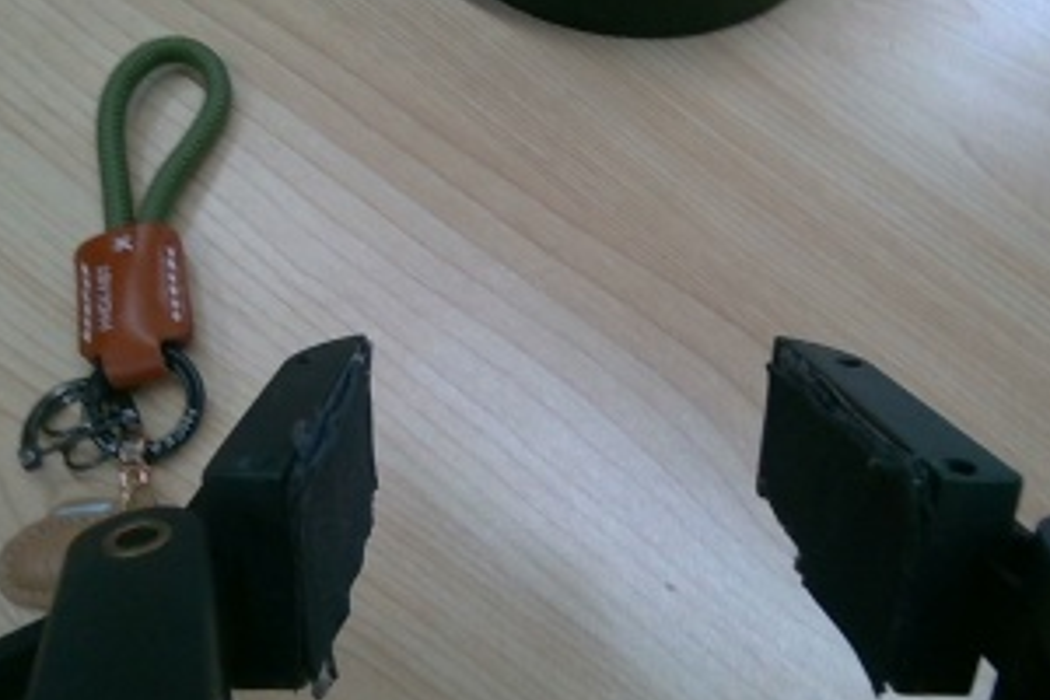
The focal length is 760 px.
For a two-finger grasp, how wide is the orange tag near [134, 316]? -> around 0.026 metres
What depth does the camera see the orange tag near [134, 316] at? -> around 0.176 metres
